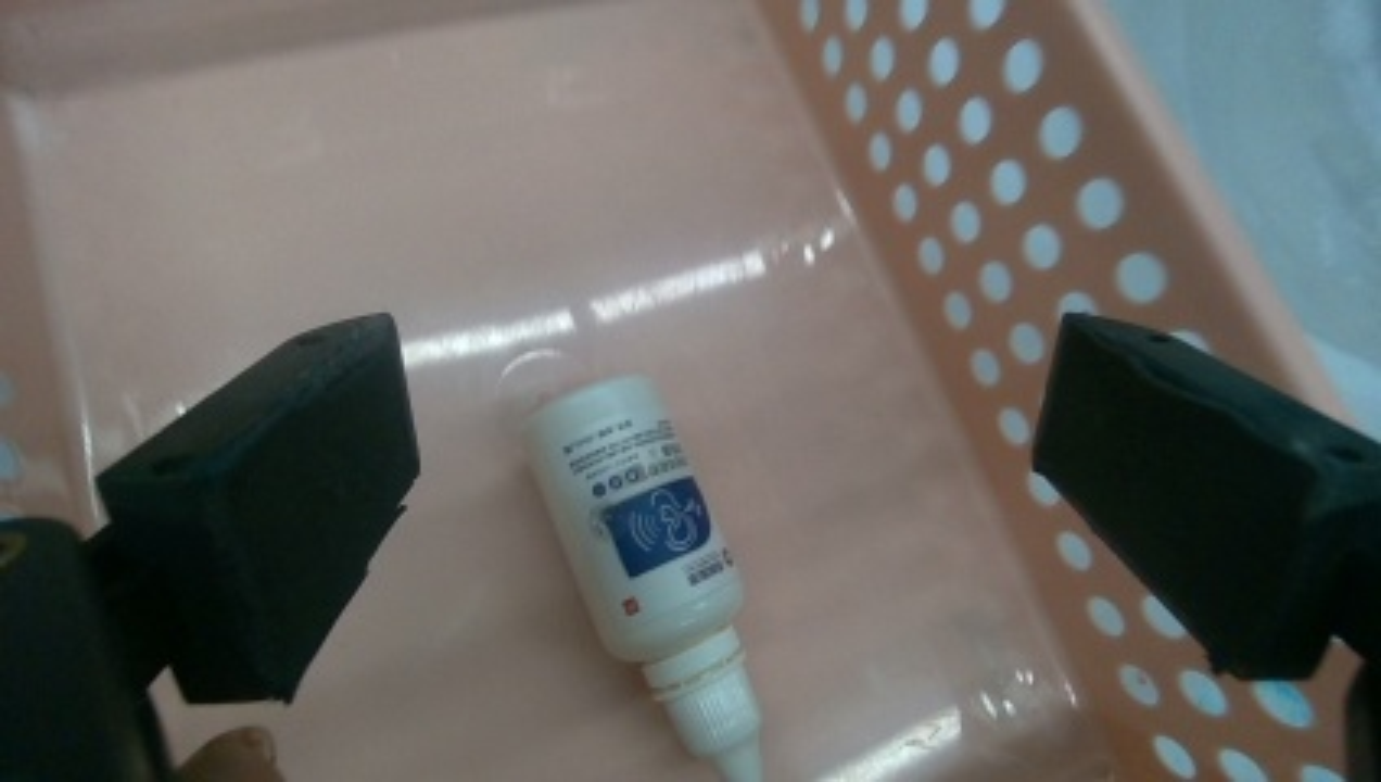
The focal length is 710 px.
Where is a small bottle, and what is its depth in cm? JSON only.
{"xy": [646, 545], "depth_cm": 13.3}
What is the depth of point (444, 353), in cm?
16.9
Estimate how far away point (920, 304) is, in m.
0.18
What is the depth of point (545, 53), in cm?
19.6
